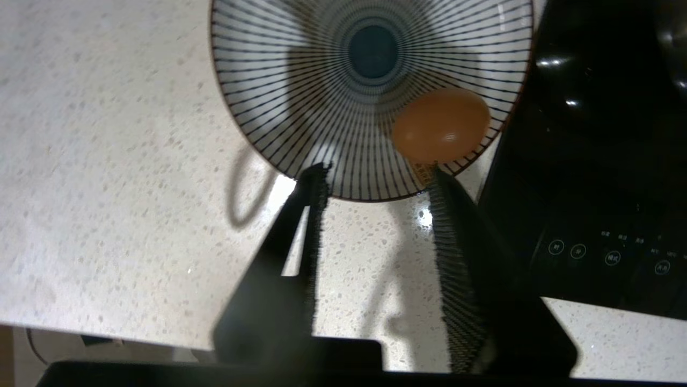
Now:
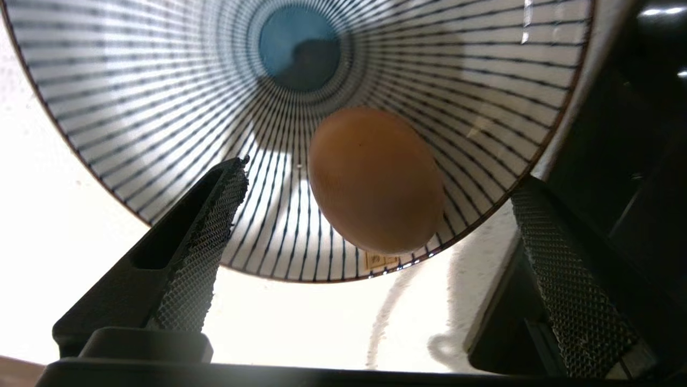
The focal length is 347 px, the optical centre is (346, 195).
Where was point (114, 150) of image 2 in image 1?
[238, 100]
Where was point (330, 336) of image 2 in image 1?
[354, 271]
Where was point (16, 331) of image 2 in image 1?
[56, 300]
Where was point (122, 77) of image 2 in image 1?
[251, 54]
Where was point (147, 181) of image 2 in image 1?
[254, 126]
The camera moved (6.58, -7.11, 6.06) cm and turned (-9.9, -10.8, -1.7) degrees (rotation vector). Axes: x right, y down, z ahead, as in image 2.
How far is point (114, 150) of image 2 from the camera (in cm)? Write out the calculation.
Match in image 1: (238, 100)
Lens distortion: small
Without the rotation = (238, 100) rotated by (9.9, 10.8, 1.7) degrees = (306, 35)
Disparity in x = 306 - 114 = 192 px
Pixels from centre = 306 - 346 = -40 px
Depth = (focal length * move right - pixels from centre * move ahead) / disparity = (347 * 6.58 - (-40) * 6.06) / 192 = (2283.26 - (-242.4)) / 192 = 2525.66 / 192 = 13.2 cm
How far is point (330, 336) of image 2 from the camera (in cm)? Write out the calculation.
Match in image 1: (354, 271)
Lens distortion: small
Without the rotation = (354, 271) rotated by (9.9, 10.8, 1.7) degrees = (418, 212)
Disparity in y = 212 - 336 = -124 px
Pixels from centre = 212 - 195 = 17 px
Depth = (focal length * move down - pixels from centre * move ahead) / disparity = (347 * (-7.11) - 17 * 6.06) / (-124) = (-2467.17 - 103.02) / (-124) = -2570.19 / (-124) = 20.7 cm
